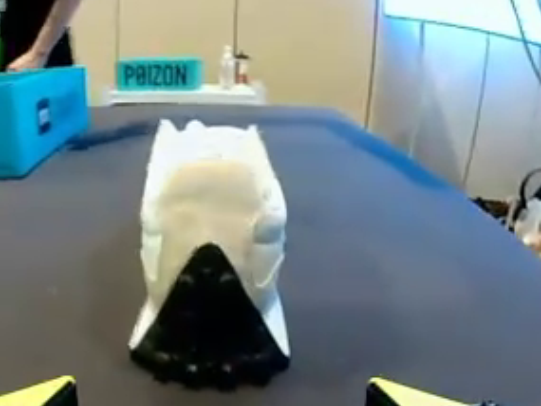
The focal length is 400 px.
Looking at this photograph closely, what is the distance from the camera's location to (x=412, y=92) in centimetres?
224.2

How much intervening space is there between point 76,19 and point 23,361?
2719mm

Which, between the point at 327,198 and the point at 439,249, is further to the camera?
the point at 327,198

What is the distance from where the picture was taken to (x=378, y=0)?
2.038 m

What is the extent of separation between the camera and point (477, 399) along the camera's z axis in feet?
0.663

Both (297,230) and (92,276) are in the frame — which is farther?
(297,230)

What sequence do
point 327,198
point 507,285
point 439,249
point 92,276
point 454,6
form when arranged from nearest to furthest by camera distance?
1. point 92,276
2. point 507,285
3. point 439,249
4. point 327,198
5. point 454,6

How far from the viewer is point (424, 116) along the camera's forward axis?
235.6 cm

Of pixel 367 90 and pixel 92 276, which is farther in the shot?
pixel 367 90

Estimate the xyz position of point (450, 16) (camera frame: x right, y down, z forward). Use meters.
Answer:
(0.907, -0.926, 1.690)

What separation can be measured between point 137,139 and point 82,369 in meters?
0.569

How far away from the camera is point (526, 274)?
35.0cm

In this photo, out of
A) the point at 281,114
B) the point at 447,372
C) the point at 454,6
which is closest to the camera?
the point at 447,372

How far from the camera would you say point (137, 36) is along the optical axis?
7.564ft

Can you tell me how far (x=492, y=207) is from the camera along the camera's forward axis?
8.274 feet

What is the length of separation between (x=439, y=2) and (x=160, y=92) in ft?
4.787

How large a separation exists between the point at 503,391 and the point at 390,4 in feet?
6.716

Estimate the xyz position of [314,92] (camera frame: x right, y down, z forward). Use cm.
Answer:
(26.6, -65.6, 230.9)

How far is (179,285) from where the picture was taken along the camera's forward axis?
17.8 cm

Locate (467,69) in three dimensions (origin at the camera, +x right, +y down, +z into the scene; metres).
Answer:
(1.258, -0.852, 2.222)

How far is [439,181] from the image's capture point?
612 mm

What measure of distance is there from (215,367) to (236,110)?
920 mm

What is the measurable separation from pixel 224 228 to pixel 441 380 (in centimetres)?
16.6
